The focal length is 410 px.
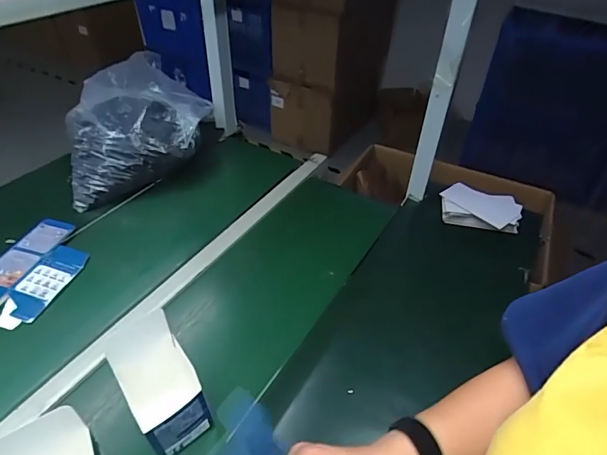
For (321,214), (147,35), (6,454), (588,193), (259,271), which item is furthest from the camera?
(147,35)

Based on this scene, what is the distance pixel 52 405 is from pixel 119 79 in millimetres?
765

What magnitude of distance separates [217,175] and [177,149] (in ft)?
0.679

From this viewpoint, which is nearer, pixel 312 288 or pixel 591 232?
pixel 312 288

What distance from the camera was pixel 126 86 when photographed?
3.409ft

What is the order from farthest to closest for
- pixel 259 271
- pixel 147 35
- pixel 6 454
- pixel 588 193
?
pixel 147 35 > pixel 588 193 > pixel 259 271 > pixel 6 454

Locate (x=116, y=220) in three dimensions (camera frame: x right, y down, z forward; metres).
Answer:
(-0.423, -0.017, 0.934)

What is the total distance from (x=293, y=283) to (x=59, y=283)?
473 millimetres

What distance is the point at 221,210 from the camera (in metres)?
1.148

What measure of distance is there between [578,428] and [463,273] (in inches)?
25.41

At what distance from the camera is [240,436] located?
60.3 cm

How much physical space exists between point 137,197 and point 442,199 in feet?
2.298

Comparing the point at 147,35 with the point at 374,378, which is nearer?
the point at 374,378

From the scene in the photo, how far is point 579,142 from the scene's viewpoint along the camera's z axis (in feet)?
6.102

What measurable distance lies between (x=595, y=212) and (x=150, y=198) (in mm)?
2004

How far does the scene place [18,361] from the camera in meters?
0.679

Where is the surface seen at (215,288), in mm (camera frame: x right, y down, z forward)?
(-179, 123, 836)

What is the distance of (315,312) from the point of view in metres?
0.972

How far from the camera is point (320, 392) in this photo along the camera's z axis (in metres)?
0.620

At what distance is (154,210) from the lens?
100.8 cm

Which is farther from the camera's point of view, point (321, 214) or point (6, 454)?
point (321, 214)

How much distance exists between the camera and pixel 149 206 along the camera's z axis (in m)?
0.997

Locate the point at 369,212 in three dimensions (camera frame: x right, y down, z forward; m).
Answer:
(0.173, -0.038, 1.090)
